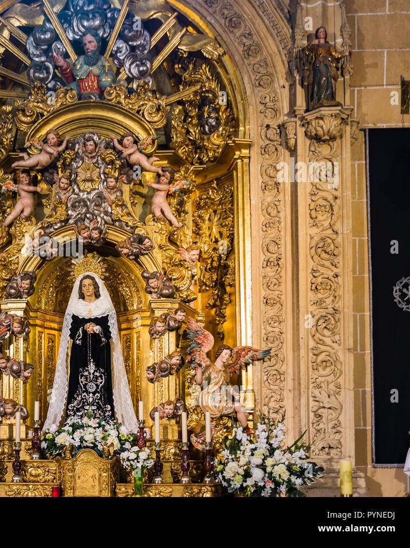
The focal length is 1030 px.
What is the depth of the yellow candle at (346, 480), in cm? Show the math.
Endpoints: (345, 459), (346, 496)
True size ≈ 39.9 cm
Size in pixels = √((346 - 345)² + (496 - 459)²) = 37 px
Distance = focal length · true size / size in pixels = 1030 · 39.9 / 37 = 1110.7 cm
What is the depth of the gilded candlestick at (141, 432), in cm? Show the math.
Endpoints: (142, 419), (141, 448)
True size ≈ 38.4 cm
Size in pixels = √((142 - 141)² + (448 - 419)²) = 29 px
Distance = focal length · true size / size in pixels = 1030 · 38.4 / 29 = 1363.9 cm
